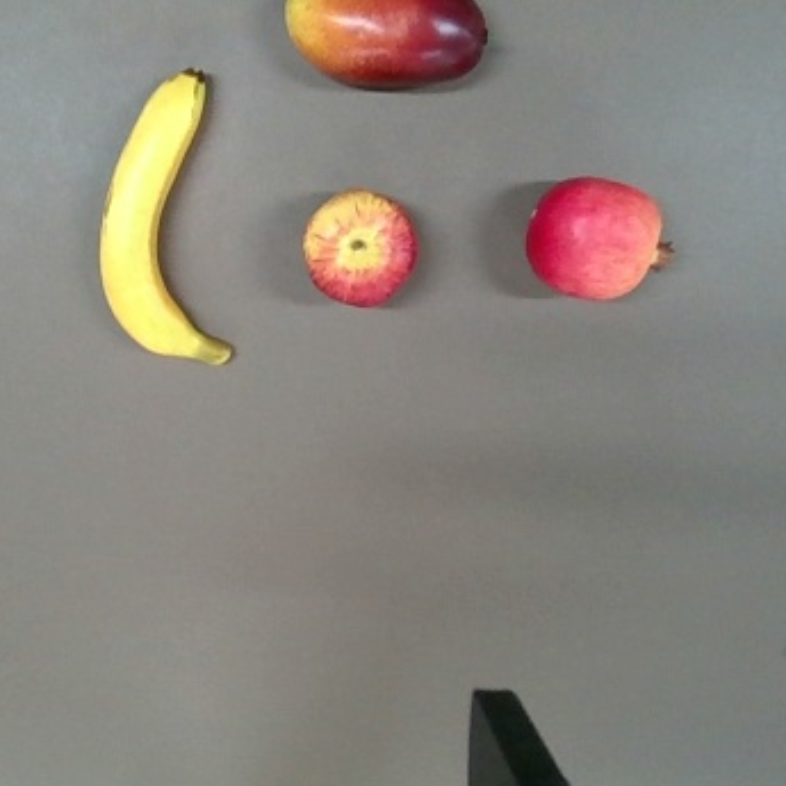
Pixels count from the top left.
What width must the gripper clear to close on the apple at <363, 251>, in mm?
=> 68 mm
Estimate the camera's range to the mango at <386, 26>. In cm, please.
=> 51.4 cm
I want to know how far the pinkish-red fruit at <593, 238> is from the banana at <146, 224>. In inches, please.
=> 10.9 in
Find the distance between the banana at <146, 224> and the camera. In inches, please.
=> 22.6 in
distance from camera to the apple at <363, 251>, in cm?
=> 53.7 cm
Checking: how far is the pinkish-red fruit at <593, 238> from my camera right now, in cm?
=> 51.6 cm
